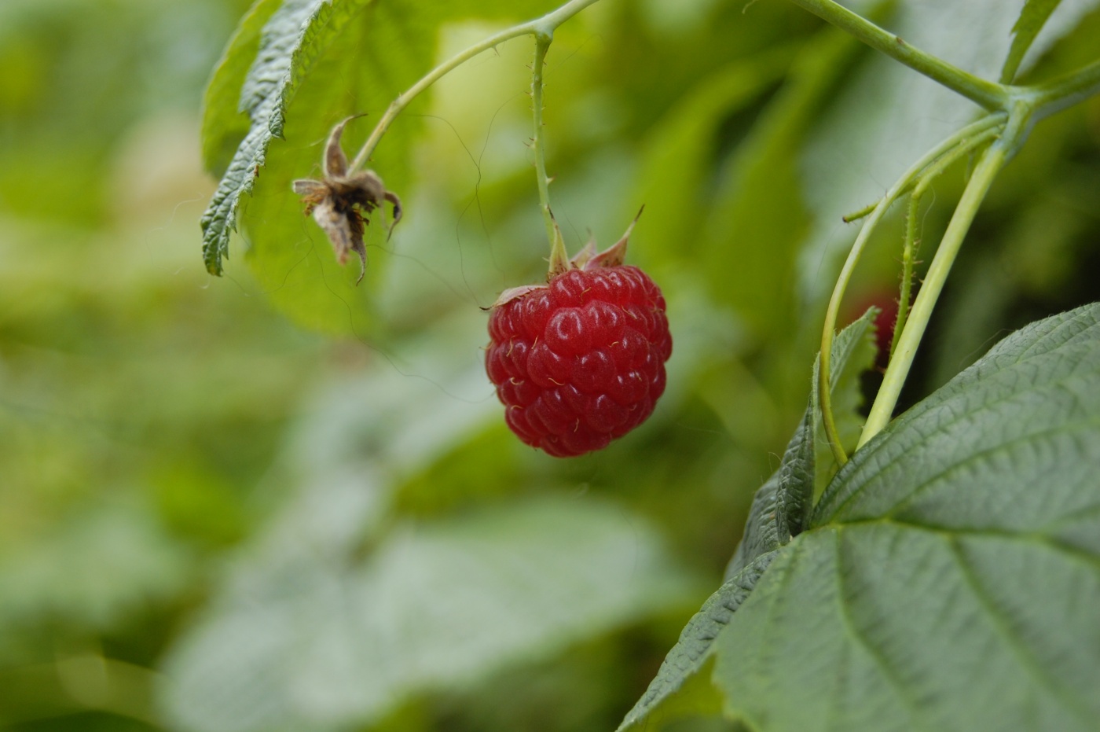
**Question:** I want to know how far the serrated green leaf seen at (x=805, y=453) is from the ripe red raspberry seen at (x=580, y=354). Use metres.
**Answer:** 0.028 meters

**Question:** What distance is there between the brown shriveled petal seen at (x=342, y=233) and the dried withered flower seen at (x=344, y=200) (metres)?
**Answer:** 0.003 meters

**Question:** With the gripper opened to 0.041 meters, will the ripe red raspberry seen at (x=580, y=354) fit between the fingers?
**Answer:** yes

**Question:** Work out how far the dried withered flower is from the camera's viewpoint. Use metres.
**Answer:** 0.143 meters

